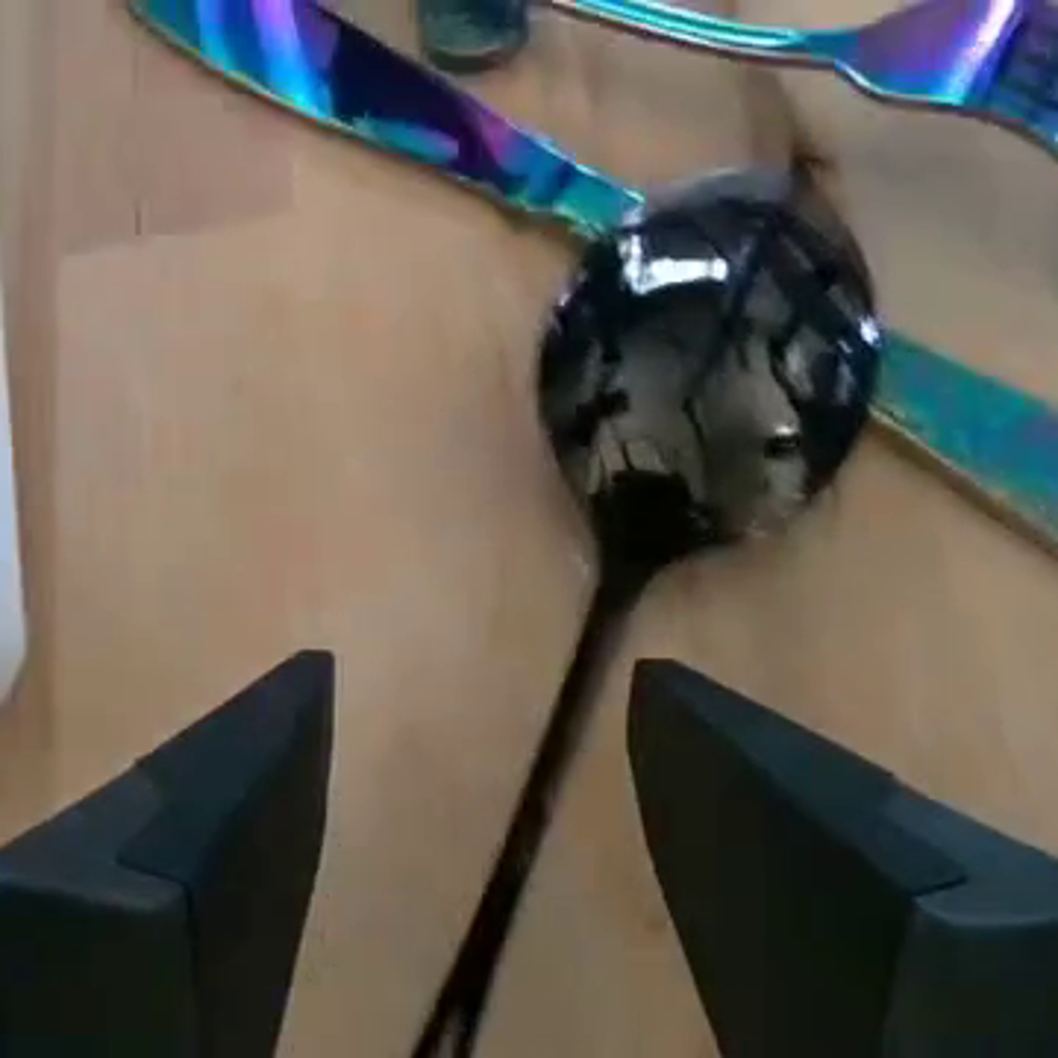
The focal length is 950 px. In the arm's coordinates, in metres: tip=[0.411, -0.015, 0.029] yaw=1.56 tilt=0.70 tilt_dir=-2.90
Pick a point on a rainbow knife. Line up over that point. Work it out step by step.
Rainbow knife: pixel (1038, 456)
Going straight down, the gripper lands at: (507, 733)
Error right in the image: about 0.076 m
Error up in the image: about 0.037 m
Image right, in the arm's axes = (cos(yaw), sin(yaw)) = (cos(1.56), sin(1.56)) = (0.011, 1.000)
Image up, in the arm's axes = (-sin(yaw), cos(yaw)) = (-1.000, 0.011)
Move = error right * image right + error up * image up = 0.076 * (0.011, 1.000) + 0.037 * (-1.000, 0.011) = (-0.036, 0.076) m
Target = tip + move = (0.411, -0.015) + (-0.036, 0.076) = (0.375, 0.061) m
Distance to move = sqrt((-0.036)^2 + 0.076^2) = 0.084 m
Lined up before the move (within 0.02 m)? 0.084 >= 0.02, so no
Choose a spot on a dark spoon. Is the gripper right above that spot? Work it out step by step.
Dark spoon: pixel (712, 371)
Going straight down, the gripper lands at: (507, 733)
Error right in the image: about 0.031 m
Error up in the image: about 0.043 m
Image right, in the arm's axes = (cos(yaw), sin(yaw)) = (cos(1.56), sin(1.56)) = (0.011, 1.000)
Image up, in the arm's axes = (-sin(yaw), cos(yaw)) = (-1.000, 0.011)
Move = error right * image right + error up * image up = 0.031 * (0.011, 1.000) + 0.043 * (-1.000, 0.011) = (-0.043, 0.031) m
Target = tip + move = (0.411, -0.015) + (-0.043, 0.031) = (0.368, 0.016) m
Distance to move = sqrt((-0.043)^2 + 0.031^2) = 0.053 m
Lined up (within 0.02 m)? 0.053 >= 0.02, so no
